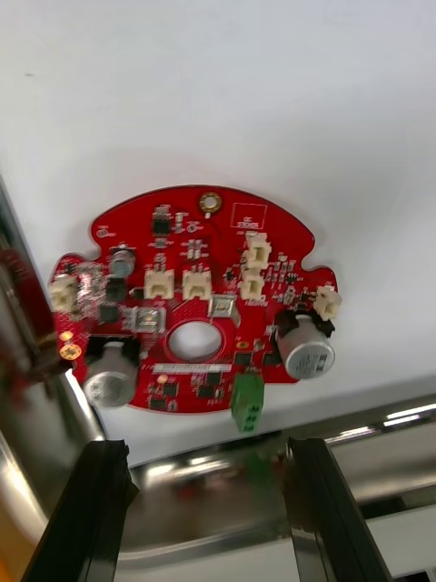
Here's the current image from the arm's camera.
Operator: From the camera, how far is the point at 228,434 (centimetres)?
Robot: around 15.0 cm
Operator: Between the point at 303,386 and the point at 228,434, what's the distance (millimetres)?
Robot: around 37 mm
